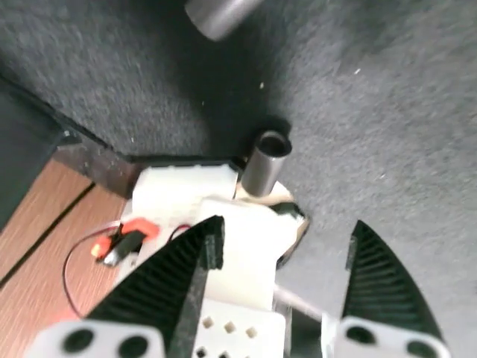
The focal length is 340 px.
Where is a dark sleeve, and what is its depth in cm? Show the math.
Position in the image: (264, 162)
Opposite edges: (249, 157), (279, 171)
Apparent size = √((279 − 249)² + (171 − 157)²) = 33 px
Real size ≈ 1.6 cm
Depth = focal length × real size ÷ apparent size = 340 × 1.6 ÷ 33 = 16.5 cm
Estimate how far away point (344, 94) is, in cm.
13.9
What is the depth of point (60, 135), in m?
0.174
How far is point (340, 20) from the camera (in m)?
0.116
